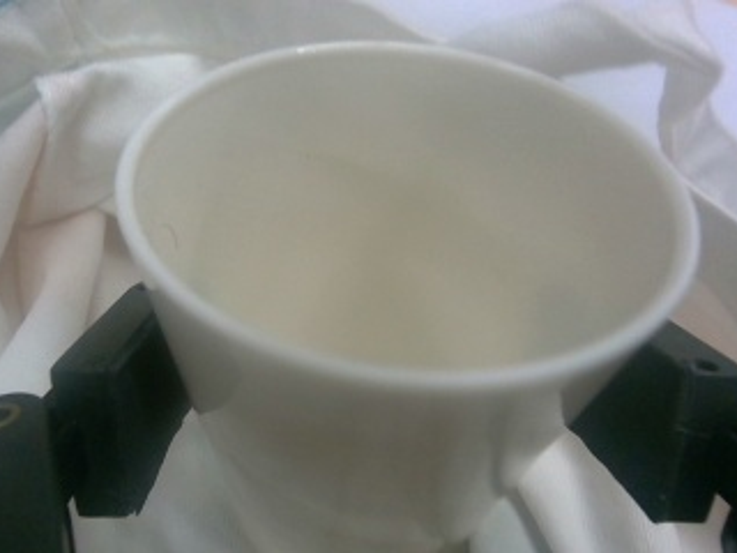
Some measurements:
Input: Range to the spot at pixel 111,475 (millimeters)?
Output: roughly 61 millimeters
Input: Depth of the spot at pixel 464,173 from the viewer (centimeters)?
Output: roughly 8.4 centimeters
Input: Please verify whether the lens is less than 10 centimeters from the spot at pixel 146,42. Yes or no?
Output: no
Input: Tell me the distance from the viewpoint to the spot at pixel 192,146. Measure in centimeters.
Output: roughly 6.8 centimeters
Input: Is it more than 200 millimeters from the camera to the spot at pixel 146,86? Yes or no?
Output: no
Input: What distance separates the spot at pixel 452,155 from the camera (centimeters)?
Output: roughly 8.3 centimeters
